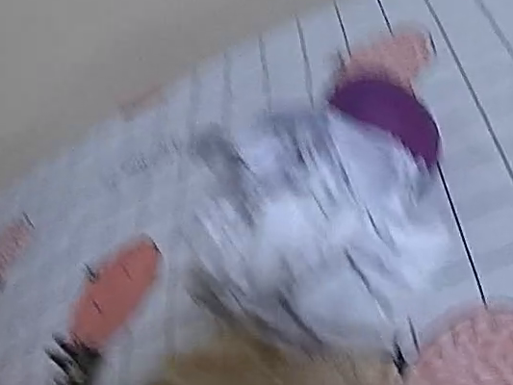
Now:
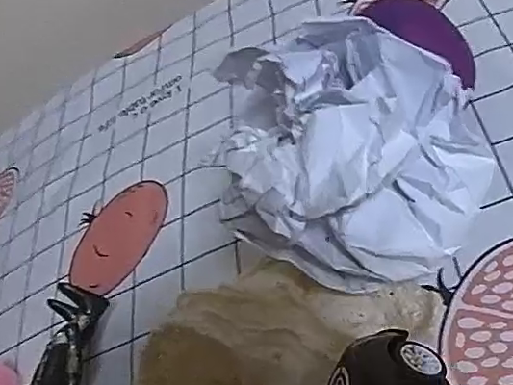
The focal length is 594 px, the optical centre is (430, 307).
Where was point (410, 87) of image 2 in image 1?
[362, 170]
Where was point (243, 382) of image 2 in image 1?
out of view
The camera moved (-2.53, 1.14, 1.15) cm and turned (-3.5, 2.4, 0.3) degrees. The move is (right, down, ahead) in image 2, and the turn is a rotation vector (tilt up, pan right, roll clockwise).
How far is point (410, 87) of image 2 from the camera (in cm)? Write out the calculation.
In image 1: (362, 170)
Lens distortion: too large to triangulate
Estimated depth ≈ 17.3 cm
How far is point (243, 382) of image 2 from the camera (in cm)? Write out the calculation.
In image 1: out of view, so can't triangulate
Estimated depth ≈ 17.9 cm
